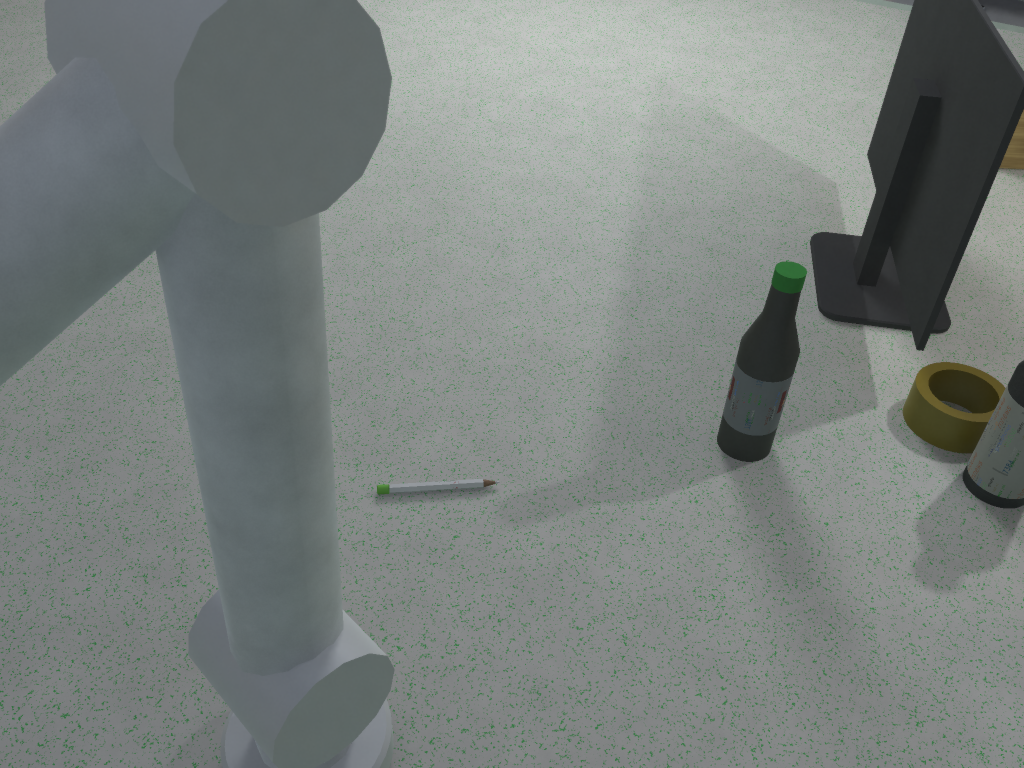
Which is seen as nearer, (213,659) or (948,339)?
(213,659)

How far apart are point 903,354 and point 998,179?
0.581 meters

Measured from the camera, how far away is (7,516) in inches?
35.62

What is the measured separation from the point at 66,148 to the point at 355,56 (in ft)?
0.390

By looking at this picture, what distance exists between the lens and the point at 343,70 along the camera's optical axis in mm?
366

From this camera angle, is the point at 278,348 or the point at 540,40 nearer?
the point at 278,348

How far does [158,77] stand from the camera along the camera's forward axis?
325mm

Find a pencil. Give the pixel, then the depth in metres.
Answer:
[434, 486], 0.942 metres

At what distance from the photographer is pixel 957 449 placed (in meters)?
1.012

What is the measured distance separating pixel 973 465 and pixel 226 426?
811 mm

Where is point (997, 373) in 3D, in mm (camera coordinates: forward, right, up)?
(1126, 604, 13)

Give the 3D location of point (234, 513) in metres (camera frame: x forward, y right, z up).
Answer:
(0.500, -0.153, -0.072)

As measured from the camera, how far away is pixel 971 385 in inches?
41.53

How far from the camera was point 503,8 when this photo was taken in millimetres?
2103

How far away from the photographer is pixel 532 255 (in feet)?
4.266

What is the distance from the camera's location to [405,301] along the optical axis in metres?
1.205

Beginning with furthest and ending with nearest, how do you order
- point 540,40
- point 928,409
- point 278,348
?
point 540,40, point 928,409, point 278,348

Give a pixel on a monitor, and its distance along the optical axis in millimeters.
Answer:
[925,172], 1099 millimeters

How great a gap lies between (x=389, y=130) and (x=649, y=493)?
92.7 centimetres
